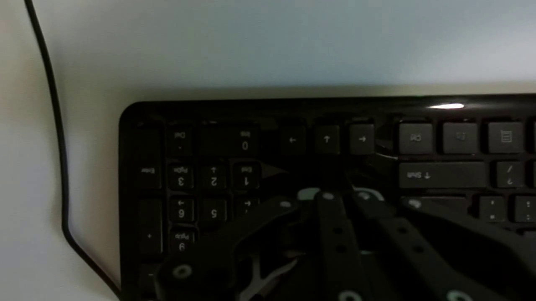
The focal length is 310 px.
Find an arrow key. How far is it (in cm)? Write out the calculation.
Location: (327, 139)
Opposite edges: (327, 125), (327, 153)
Size in the image = 153 - 125 = 28 px
Physical size ≈ 1.6 cm
Distance = focal length · physical size / size in the image = 310 · 1.6 / 28 = 17.7 cm
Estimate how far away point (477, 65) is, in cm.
18.0
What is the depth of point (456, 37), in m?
0.179
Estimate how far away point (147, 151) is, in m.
0.179
